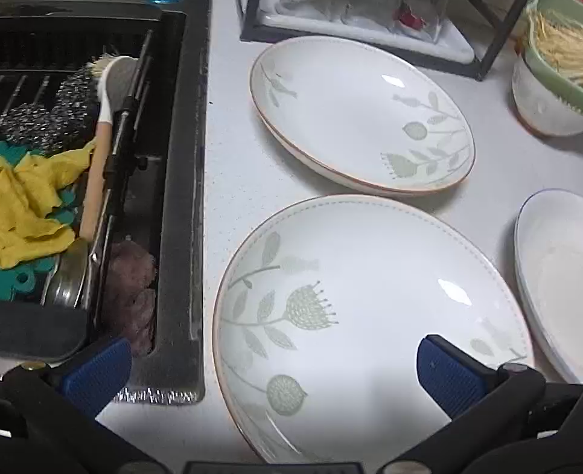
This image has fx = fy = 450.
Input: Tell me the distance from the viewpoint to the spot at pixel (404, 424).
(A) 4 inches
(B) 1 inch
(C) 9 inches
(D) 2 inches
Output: C
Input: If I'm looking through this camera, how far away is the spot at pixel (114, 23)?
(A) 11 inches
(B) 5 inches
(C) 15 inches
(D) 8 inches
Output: C
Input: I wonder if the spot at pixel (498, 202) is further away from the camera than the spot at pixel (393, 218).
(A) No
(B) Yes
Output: B
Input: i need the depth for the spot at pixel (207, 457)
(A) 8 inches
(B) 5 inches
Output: A
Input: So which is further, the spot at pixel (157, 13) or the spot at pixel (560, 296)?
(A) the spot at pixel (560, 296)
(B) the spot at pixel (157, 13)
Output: B
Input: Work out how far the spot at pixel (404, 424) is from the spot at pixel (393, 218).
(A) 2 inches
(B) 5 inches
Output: B
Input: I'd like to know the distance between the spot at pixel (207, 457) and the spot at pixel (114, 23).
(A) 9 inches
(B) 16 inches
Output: B
